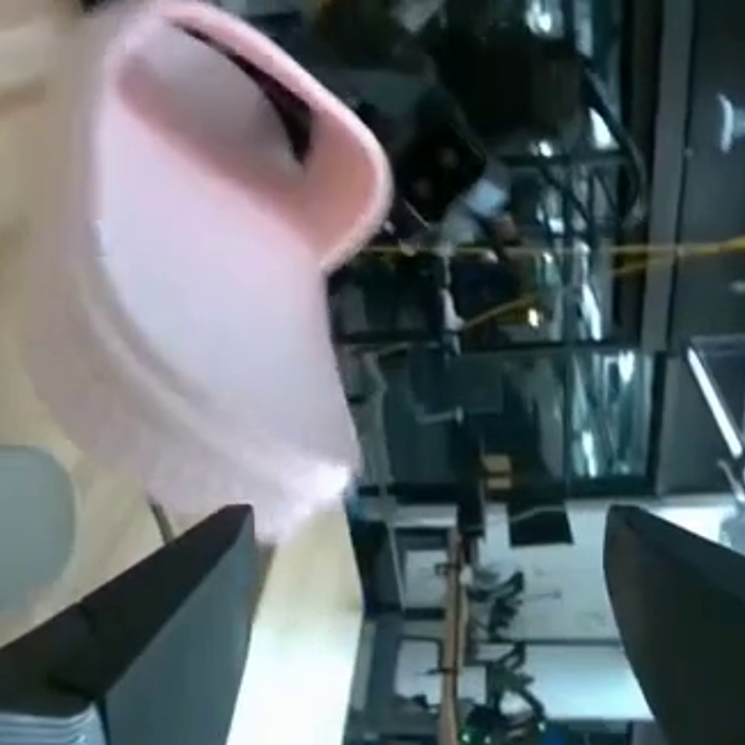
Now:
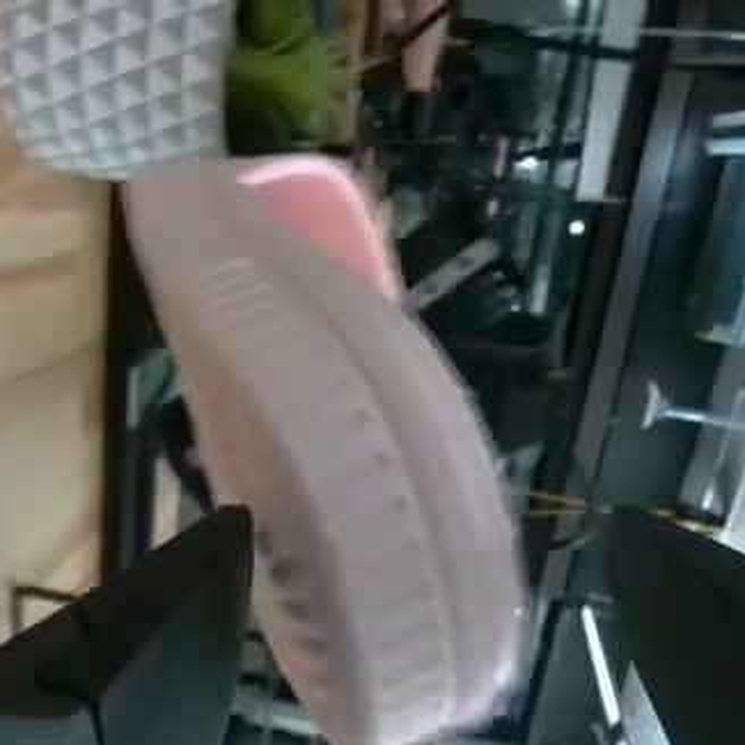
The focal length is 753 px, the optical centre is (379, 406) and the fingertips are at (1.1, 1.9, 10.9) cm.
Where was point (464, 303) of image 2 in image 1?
[479, 11]
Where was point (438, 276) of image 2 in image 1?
out of view
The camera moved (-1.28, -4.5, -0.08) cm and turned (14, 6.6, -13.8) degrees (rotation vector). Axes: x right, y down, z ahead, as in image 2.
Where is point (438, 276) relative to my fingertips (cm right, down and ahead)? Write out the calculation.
In image 1: out of view, so can't triangulate
Estimated depth ≈ 36.1 cm
Right of the camera = (x − centre x) × depth ÷ focal length = (438 − 379) × 36.1 ÷ 753 = 2.8 cm
Down from the camera = (y − centre y) × depth ÷ focal length = (276 − 406) × 36.1 ÷ 753 = -6.2 cm
From the fingertips = (right, down, depth) − fingertips = (2.8, -6.2, 36.1) − (1.1, 1.9, 10.9) = (1.7, -8.1, 25.2) cm
If I closed now, would that point be between the fingertips? no
